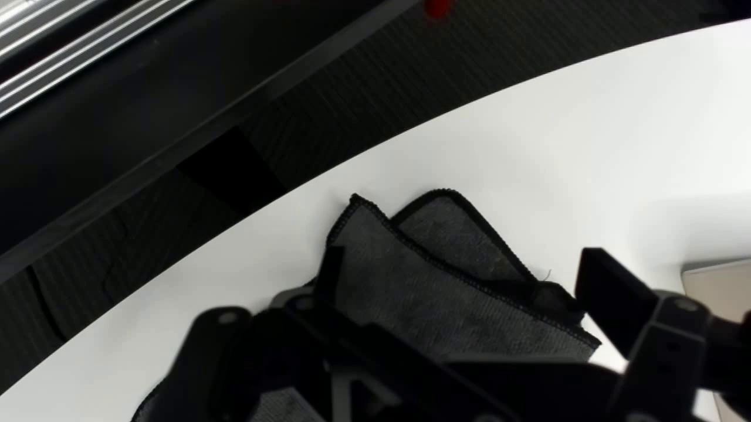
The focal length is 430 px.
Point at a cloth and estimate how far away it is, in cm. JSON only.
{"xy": [405, 281], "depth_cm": 24.7}
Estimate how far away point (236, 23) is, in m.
0.197
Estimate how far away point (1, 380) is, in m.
0.954
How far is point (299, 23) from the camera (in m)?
0.197
